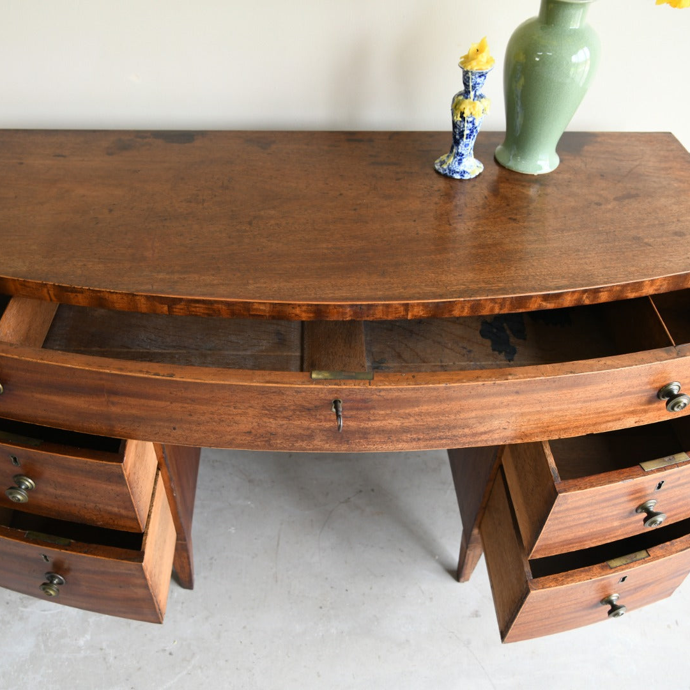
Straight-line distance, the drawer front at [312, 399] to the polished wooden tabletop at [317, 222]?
Around 0.29 m.
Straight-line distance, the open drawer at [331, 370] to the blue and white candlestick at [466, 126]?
Around 0.44 m.
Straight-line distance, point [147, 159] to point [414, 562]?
Around 0.86 m.
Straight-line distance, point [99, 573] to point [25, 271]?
Around 0.45 m.
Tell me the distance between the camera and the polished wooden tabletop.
It's roughly 1.21 m from the lens.
